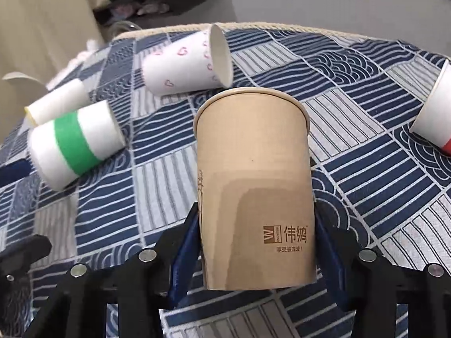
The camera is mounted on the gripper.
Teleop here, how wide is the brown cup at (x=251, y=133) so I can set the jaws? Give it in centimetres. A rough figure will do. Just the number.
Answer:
5
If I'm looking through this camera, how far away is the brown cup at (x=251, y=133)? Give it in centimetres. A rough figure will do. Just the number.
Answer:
10
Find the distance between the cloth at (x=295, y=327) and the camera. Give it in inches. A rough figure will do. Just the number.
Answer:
4
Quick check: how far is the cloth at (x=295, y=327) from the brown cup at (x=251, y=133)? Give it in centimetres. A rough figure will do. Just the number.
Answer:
11
